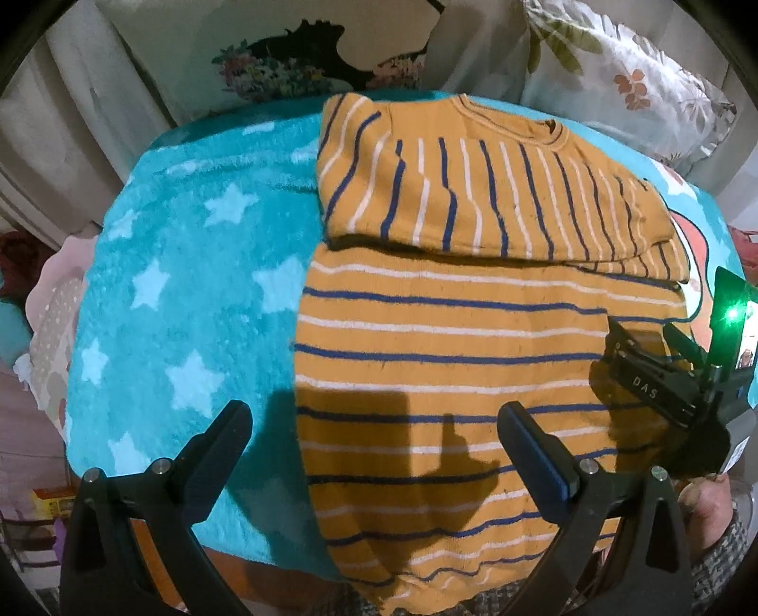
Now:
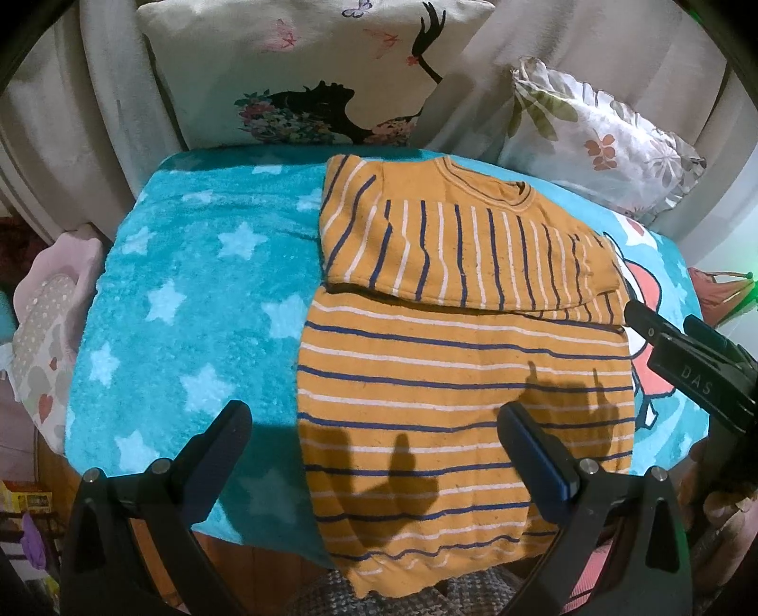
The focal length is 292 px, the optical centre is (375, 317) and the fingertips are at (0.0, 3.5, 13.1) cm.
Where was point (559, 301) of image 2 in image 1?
[614, 250]
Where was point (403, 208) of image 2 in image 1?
[418, 145]
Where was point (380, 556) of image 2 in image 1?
[408, 576]
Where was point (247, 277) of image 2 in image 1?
[236, 245]
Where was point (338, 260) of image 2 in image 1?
[339, 207]
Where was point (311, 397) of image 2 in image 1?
[314, 385]
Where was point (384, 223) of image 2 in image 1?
[394, 159]
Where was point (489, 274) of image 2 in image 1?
[531, 217]
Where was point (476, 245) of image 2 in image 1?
[512, 183]
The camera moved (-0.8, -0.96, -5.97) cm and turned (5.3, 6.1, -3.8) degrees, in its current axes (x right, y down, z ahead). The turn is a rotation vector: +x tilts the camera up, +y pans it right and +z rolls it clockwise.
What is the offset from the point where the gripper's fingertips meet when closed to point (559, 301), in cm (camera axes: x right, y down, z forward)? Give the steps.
In image 1: (614, 250)
Lens distortion: too large to triangulate
Depth by eye ~ 28.0 cm
Right of the camera ~ 20.7 cm
Down from the camera ~ -1.8 cm
From the fingertips = (right, down, depth) - fingertips = (20.7, -1.8, 28.0) - (0.0, 3.5, 13.1) = (20.7, -5.3, 14.9) cm
Between the fingers? no
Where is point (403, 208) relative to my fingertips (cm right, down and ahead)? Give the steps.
In image 1: (418, 145)
Lens distortion: too large to triangulate
Depth by eye ~ 30.5 cm
Right of the camera ~ 3.2 cm
Down from the camera ~ -12.0 cm
From the fingertips = (right, down, depth) - fingertips = (3.2, -12.0, 30.5) - (0.0, 3.5, 13.1) = (3.2, -15.5, 17.4) cm
Between the fingers? no
